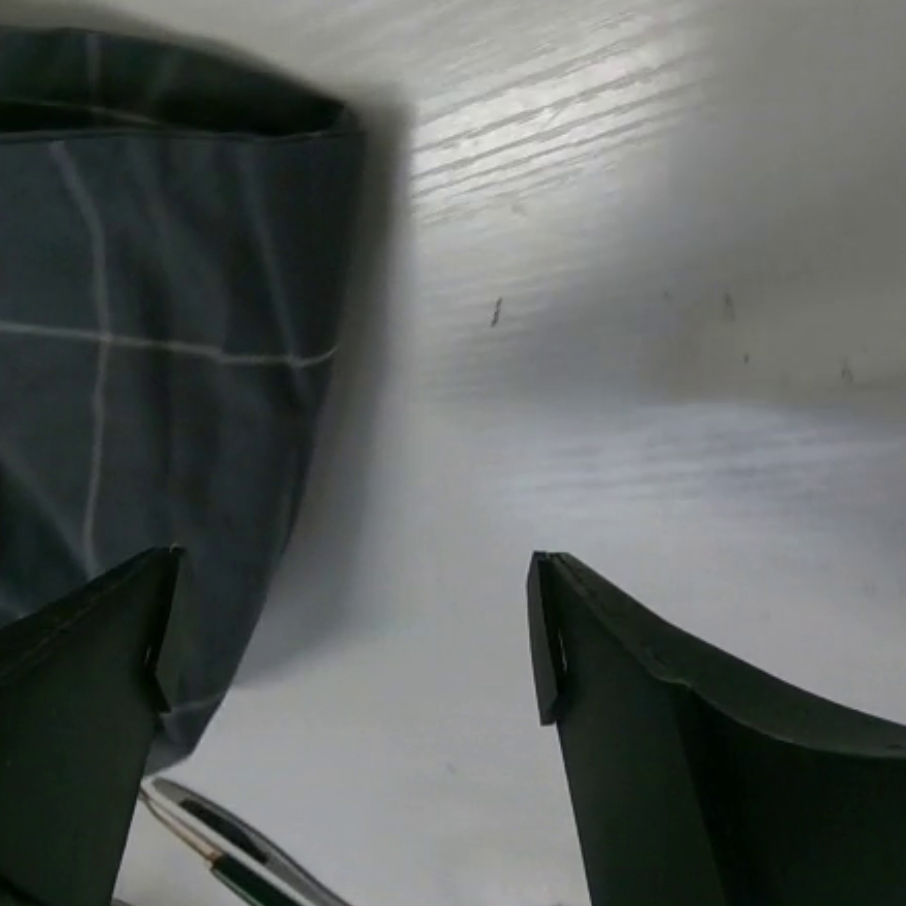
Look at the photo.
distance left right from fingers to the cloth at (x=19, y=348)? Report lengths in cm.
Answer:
8.4 centimetres to the left.
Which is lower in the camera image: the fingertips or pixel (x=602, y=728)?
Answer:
Pixel (x=602, y=728).
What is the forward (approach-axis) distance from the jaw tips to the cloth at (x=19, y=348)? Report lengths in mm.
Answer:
65 millimetres.
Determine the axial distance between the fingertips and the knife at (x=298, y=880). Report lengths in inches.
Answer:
0.4 inches.
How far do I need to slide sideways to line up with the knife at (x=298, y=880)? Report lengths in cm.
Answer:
3.5 centimetres to the left.
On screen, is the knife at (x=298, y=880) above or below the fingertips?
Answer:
Below.
